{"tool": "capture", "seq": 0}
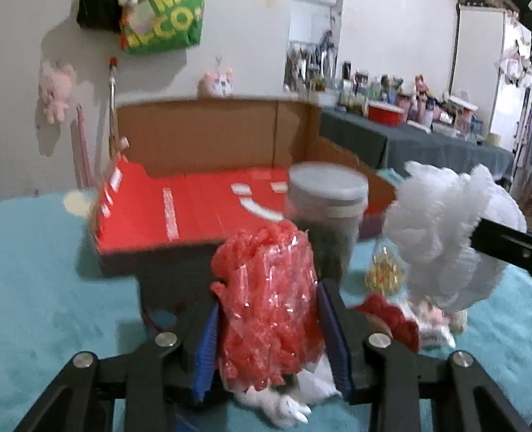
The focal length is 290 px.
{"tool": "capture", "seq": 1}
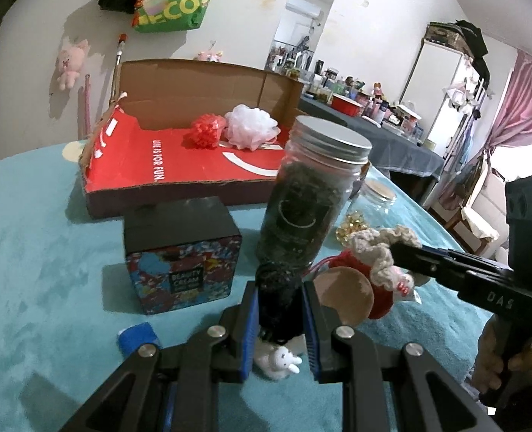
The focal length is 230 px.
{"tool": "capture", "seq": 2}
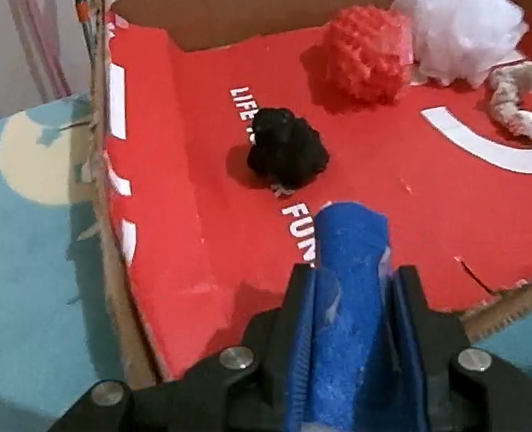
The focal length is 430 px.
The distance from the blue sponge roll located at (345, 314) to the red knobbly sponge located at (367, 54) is 0.175m.
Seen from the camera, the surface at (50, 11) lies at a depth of 0.985m.
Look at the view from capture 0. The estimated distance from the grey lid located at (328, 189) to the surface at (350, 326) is 0.108m.
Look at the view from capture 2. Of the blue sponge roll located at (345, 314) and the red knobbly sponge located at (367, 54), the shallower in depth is the blue sponge roll.
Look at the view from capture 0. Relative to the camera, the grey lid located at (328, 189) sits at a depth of 0.183m.
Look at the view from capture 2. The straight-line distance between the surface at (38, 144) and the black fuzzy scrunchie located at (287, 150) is 0.178m.
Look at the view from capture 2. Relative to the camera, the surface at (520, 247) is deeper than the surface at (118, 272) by 0.057m.
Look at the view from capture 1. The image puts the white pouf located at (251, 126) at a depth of 0.365m.
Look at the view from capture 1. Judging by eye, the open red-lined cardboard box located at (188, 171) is 0.286m from the camera.
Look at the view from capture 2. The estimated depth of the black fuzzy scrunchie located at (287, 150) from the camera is 0.212m.
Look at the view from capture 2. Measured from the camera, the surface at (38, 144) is 0.266m away.
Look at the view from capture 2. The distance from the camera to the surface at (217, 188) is 0.228m.
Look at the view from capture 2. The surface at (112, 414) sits 0.071m from the camera.
